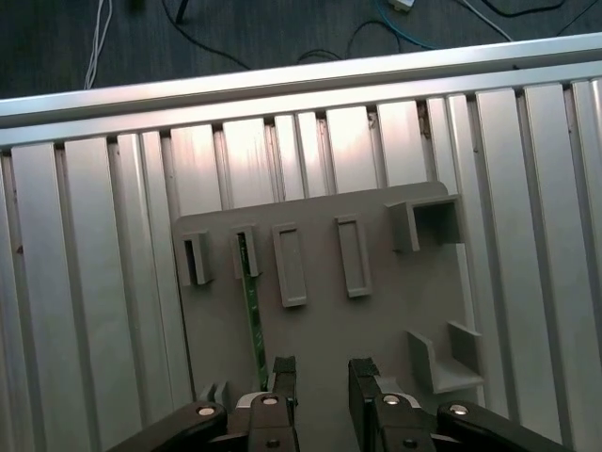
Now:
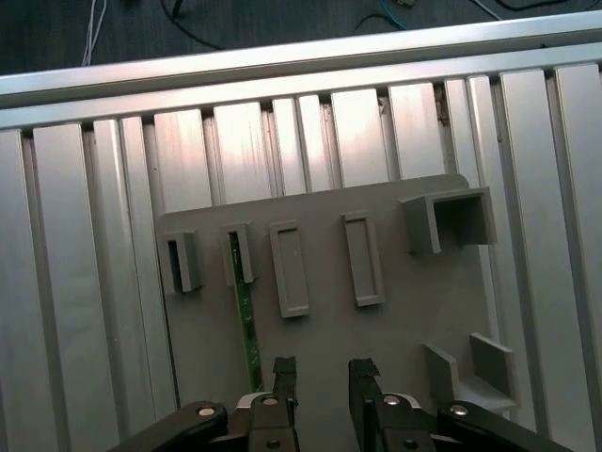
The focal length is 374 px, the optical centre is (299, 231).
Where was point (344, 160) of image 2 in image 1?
[338, 168]
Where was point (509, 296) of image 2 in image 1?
[483, 288]
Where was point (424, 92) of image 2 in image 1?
[408, 109]
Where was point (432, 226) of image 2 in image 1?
[411, 227]
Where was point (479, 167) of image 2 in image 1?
[457, 174]
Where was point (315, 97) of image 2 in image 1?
[312, 113]
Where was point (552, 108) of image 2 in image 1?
[522, 123]
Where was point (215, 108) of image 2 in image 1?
[224, 123]
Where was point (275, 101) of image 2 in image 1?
[276, 117]
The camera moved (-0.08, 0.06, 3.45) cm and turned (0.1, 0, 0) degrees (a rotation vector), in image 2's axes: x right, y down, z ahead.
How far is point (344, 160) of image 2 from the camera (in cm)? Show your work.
In image 1: (338, 168)
Lens distortion: small
Corrected for the turn = (338, 168) rotated by (-0.1, 0, 0) degrees = (338, 169)
Shift in y = 169 - 160 = 9 px, too small to triangulate
Depth ≈ 25.0 cm
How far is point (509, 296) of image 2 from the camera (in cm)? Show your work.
In image 1: (483, 288)
Lens distortion: small
Corrected for the turn = (483, 288) rotated by (-0.1, 0, 0) degrees = (483, 289)
Shift in x = 483 - 509 = -26 px
Pixels from centre = 483 - 299 = 184 px
Depth = (focal length · move right - pixels from centre · move ahead) / shift = (374 · (-0.08) - 184 · 3.45) / (-26) = (-29.92 - 634.8) / (-26) = -664.72 / (-26) = 25.6 cm
